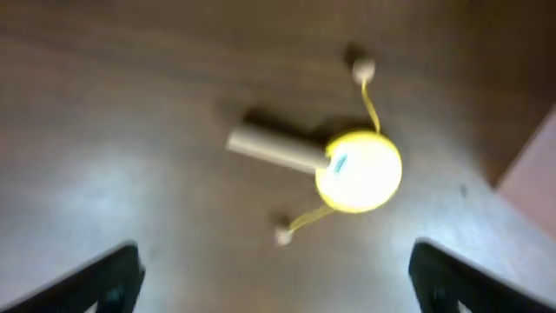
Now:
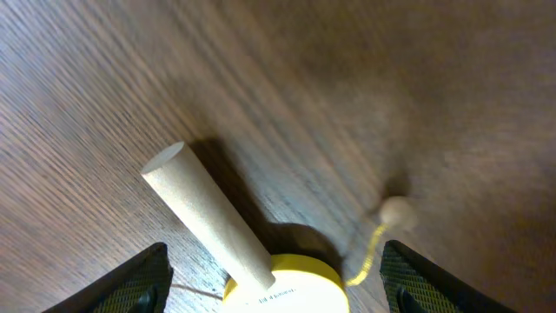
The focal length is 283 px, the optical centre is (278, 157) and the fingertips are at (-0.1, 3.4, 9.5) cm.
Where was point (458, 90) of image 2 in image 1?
out of view
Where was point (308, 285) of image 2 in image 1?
[353, 146]
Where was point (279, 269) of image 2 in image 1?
[330, 150]
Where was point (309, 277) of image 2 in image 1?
[351, 141]
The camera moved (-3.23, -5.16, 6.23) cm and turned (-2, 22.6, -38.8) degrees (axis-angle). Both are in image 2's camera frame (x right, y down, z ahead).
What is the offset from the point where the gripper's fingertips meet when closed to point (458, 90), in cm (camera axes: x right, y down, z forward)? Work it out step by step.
Match in image 1: out of view, so can't triangulate
Estimated depth ≈ 8.9 cm
Right of the camera = (x - centre x) * depth / focal length = (458 - 278) * 8.9 / 283 = 5.7 cm
Down from the camera = (y - centre y) * depth / focal length = (90 - 157) * 8.9 / 283 = -2.1 cm
From the fingertips = (right, down, depth) - fingertips = (5.7, -2.1, 8.9) - (-0.1, 3.4, 9.5) = (5.8, -5.5, -0.6) cm
Would closing now pinch that exact spot? no
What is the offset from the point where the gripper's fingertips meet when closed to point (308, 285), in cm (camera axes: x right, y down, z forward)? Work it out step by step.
Match in image 1: (353, 146)
Lens distortion: small
Corrected for the turn = (353, 146) rotated by (2, -22.6, 38.8) degrees = (242, 149)
Shift in y = 149 - 285 = -136 px
Pixels from centre = 149 - 157 = -8 px
Depth = (focal length * move down - pixels from centre * move ahead) / shift = (283 * (-5.16) - (-8) * 6.23) / (-136) = (-1460.28 - (-49.84)) / (-136) = -1410.44 / (-136) = 10.4 cm
Right of the camera = (x - centre x) * depth / focal length = (308 - 278) * 10.4 / 283 = 1.1 cm
Down from the camera = (y - centre y) * depth / focal length = (285 - 157) * 10.4 / 283 = 4.7 cm
From the fingertips = (right, down, depth) - fingertips = (1.1, 4.7, 10.4) - (-0.1, 3.4, 9.5) = (1.2, 1.3, 0.9) cm
Would closing now pinch that exact spot? maybe
